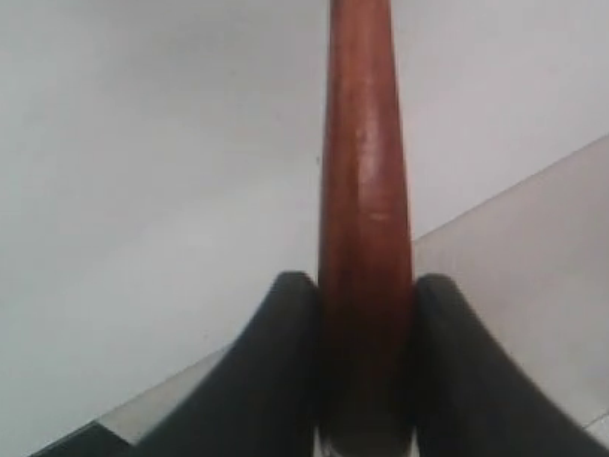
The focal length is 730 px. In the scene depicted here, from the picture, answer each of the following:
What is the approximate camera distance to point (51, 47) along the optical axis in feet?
0.765

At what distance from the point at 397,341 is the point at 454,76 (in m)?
0.263

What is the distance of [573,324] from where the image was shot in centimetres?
74.2

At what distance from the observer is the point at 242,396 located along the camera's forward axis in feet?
0.274

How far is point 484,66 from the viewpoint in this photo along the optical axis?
13.61 inches

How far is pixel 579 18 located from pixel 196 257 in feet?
0.729

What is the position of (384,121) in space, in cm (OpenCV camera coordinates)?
(1.2, -1.6, 11.1)

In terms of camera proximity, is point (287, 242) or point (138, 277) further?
point (287, 242)

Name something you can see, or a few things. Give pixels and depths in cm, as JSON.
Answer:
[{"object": "spoon handle", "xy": [364, 139], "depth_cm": 11.0}]

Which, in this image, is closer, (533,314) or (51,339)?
(51,339)

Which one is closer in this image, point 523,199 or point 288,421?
point 288,421

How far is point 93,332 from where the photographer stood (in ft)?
1.170

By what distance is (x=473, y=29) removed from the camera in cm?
32.1

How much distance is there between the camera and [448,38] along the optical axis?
1.041ft

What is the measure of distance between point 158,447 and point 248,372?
17mm

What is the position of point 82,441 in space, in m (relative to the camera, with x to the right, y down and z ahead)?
(-0.120, 0.115, 0.427)

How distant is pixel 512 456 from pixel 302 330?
1.37 inches

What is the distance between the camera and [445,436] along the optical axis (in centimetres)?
7.8
